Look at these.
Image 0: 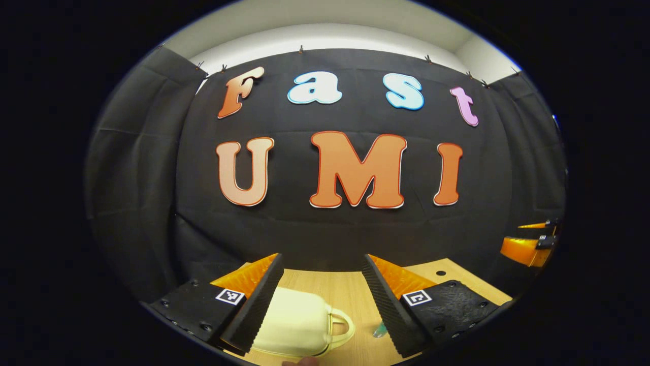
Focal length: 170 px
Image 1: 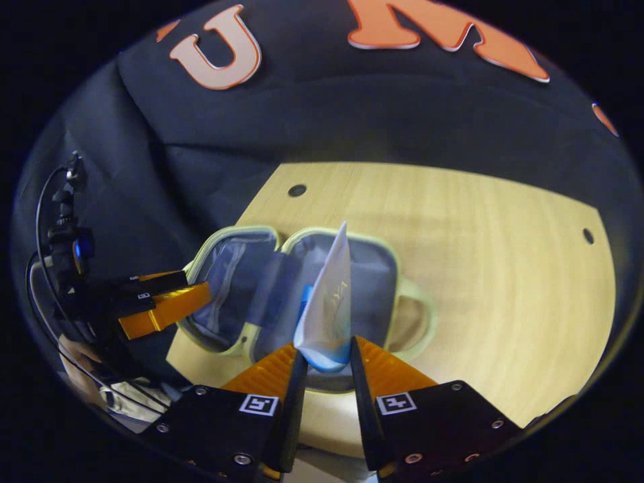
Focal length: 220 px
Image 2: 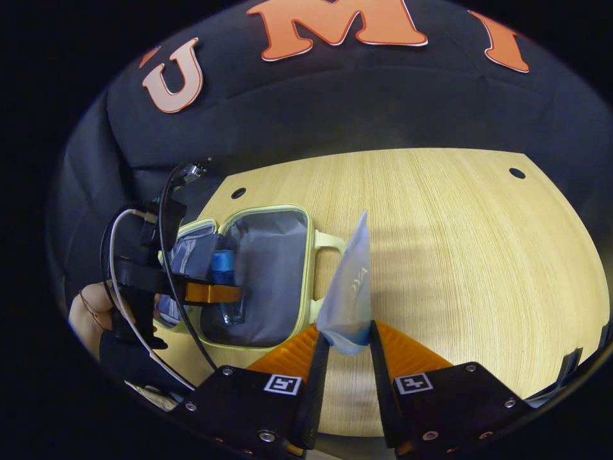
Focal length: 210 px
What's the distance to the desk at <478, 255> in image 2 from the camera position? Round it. Approx. 26 cm
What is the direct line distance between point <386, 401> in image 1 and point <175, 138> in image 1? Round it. Approx. 87 cm
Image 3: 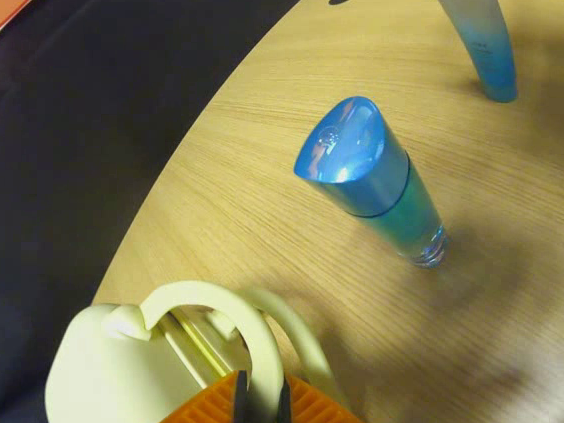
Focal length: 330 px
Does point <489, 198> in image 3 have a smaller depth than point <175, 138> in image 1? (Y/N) Y
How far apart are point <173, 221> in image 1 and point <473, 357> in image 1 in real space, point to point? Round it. Approx. 94 cm
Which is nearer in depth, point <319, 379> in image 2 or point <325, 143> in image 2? Point <319, 379> in image 2
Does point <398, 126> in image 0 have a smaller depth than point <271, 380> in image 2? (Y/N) N
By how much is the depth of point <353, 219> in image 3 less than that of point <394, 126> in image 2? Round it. 13 cm
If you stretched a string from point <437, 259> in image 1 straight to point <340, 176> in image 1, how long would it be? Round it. Approx. 36 cm
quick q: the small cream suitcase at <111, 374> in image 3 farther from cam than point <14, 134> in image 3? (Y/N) N
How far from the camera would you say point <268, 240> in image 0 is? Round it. Approx. 71 cm
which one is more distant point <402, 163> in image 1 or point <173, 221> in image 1 Point <173, 221> in image 1
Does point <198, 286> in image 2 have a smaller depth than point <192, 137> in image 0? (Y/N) Y
